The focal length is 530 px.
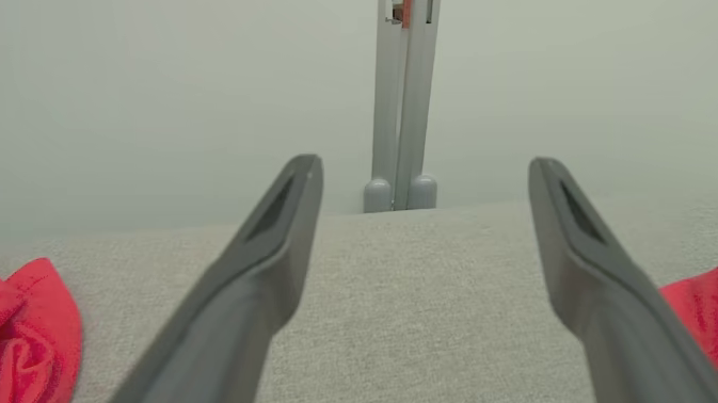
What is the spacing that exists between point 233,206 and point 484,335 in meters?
0.48

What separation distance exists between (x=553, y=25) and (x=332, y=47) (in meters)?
0.30

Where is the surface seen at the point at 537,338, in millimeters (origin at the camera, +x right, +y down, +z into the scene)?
(106, 81, 310)

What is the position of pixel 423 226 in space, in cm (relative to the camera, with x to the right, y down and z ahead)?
(5.3, 2.0, 42.9)

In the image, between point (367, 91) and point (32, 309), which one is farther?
point (367, 91)

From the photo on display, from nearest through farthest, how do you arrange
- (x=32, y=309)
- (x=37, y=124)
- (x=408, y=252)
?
(x=32, y=309) < (x=408, y=252) < (x=37, y=124)

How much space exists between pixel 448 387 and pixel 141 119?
20.29 inches

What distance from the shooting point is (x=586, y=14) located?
2.167ft

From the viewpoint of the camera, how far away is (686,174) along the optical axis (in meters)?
0.83

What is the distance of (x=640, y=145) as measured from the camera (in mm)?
786

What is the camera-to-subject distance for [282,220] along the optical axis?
0.09 m

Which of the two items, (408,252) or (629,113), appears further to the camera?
(629,113)

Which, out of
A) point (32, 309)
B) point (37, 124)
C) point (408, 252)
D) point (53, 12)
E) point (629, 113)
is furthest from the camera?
point (629, 113)

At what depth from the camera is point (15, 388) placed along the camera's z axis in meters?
0.26

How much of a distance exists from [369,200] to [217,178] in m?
0.21

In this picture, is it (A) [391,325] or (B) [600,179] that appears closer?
(A) [391,325]

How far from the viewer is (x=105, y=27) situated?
22.98 inches

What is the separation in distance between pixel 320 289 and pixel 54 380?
0.489ft

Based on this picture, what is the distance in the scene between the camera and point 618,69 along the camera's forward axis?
28.05 inches

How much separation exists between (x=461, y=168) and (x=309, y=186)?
68.0cm

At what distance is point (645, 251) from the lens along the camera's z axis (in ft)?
1.28

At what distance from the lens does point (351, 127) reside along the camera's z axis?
0.69m

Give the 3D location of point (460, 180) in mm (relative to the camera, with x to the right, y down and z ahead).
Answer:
(151, -31, 766)
